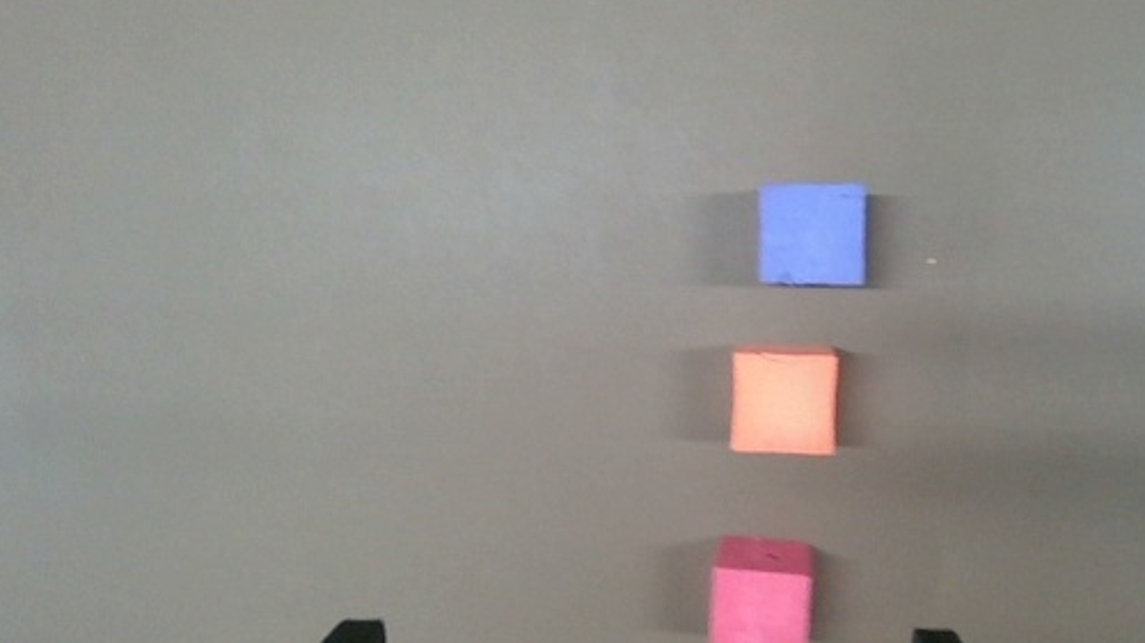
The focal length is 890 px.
The real width of the small matte orange foam cube at x=782, y=380 is roughly 0.062 m.
Along the camera's viewing axis, the block at x=761, y=575 is 0.553 m out.
Going straight from the block at x=761, y=575 to the small matte orange foam cube at x=782, y=380 covers 0.122 m.
